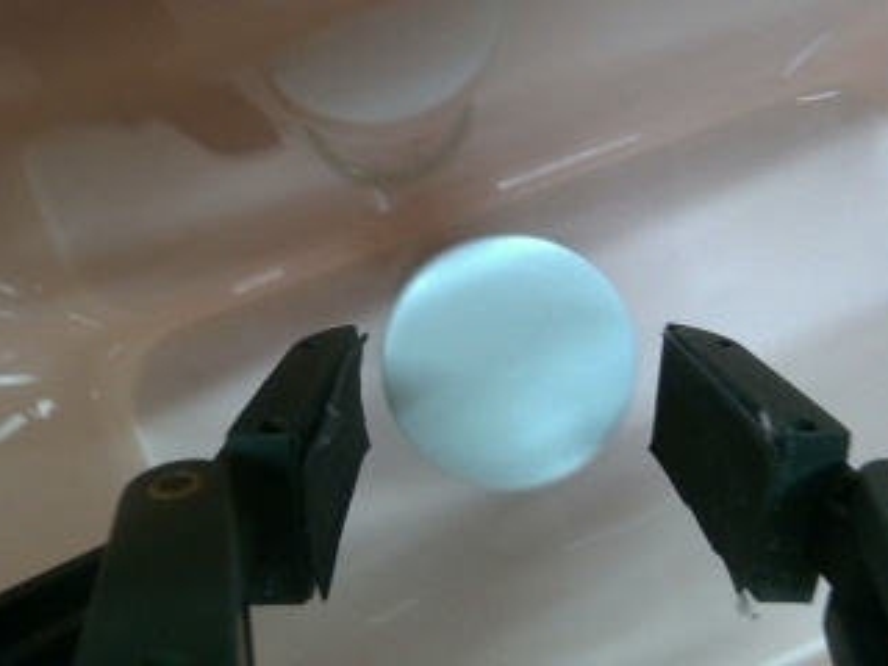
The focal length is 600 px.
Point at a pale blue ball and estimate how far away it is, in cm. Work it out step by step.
Position in the image: (509, 362)
Edge pixels: (395, 303), (623, 418)
Apparent span = √((623 − 395)² + (418 − 303)²) = 255 px
Physical span ≈ 4.0 cm
Distance = focal length × physical span ÷ apparent span = 600 × 4.0 ÷ 255 = 9.4 cm
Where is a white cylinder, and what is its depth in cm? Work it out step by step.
Position in the image: (376, 90)
Edge pixels: (309, 134), (498, 40)
Apparent span = √((498 − 309)² + (134 − 40)²) = 211 px
Physical span ≈ 4.9 cm
Distance = focal length × physical span ÷ apparent span = 600 × 4.9 ÷ 211 = 13.9 cm
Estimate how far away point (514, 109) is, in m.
0.143
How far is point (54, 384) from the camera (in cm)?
14.0
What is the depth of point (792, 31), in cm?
14.7
